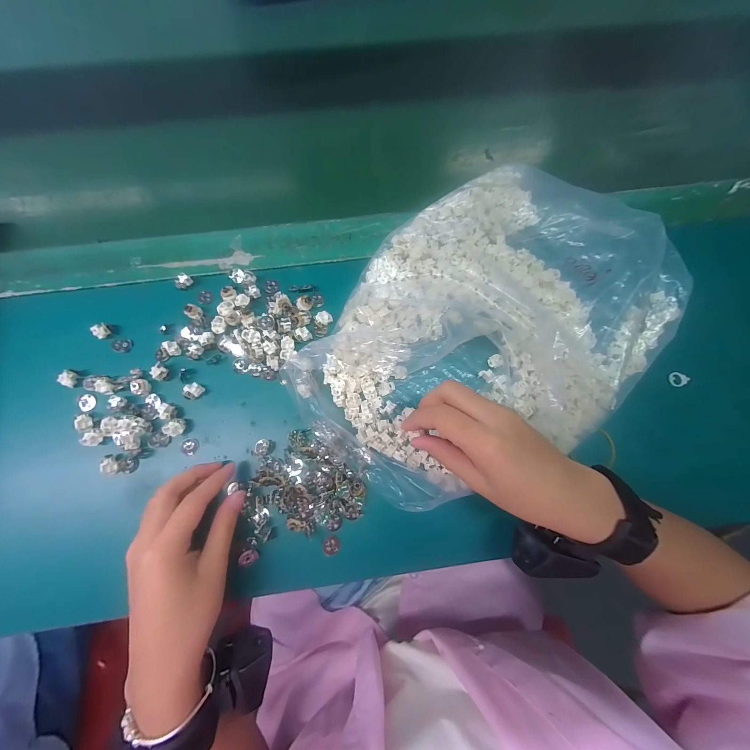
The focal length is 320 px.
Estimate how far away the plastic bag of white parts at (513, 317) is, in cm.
29.1
